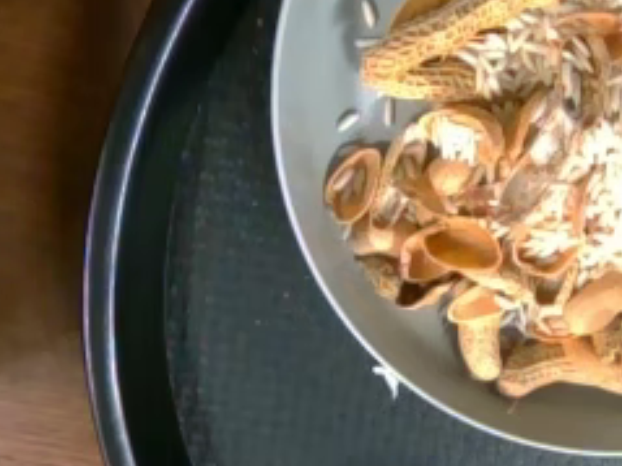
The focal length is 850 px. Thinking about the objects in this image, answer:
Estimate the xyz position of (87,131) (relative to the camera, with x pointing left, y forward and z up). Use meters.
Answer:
(0.056, 0.223, 0.026)

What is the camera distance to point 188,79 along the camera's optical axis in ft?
0.667

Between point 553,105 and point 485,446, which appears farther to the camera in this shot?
point 485,446

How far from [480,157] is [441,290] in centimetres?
3.5

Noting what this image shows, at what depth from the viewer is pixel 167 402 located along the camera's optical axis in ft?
0.777

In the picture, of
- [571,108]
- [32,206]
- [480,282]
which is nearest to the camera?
[571,108]

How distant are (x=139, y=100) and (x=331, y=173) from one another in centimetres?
4.7

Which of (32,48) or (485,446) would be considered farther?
(485,446)

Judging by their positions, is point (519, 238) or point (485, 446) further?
point (485, 446)

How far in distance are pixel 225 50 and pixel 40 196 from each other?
6.3 centimetres

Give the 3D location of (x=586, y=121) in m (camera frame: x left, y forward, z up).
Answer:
(-0.062, 0.184, 0.025)

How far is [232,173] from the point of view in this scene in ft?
0.719

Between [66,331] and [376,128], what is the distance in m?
0.103

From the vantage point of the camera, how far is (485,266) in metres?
0.203

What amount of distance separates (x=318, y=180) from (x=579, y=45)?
68 mm

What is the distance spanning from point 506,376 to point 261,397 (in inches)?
2.71

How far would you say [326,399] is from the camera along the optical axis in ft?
0.786

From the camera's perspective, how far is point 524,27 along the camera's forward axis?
0.627 feet

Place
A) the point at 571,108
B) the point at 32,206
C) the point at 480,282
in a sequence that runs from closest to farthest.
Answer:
the point at 571,108 < the point at 480,282 < the point at 32,206

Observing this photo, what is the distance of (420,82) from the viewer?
0.194m

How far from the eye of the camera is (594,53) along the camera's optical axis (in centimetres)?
18.3

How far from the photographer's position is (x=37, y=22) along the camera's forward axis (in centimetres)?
21.6

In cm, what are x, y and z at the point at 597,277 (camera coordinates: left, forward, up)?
(-7.1, 20.2, -1.1)
